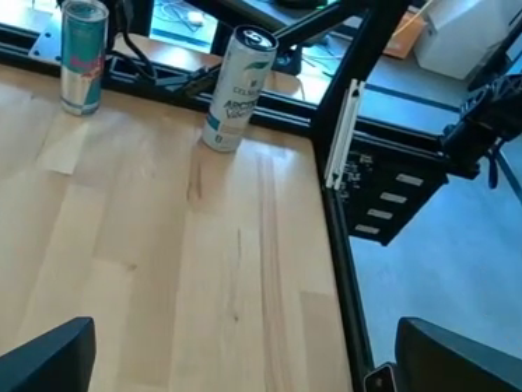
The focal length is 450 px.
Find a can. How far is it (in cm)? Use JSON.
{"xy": [249, 55], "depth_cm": 52.4}
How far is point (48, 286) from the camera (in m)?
0.445
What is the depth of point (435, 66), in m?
3.112
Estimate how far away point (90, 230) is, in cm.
49.9
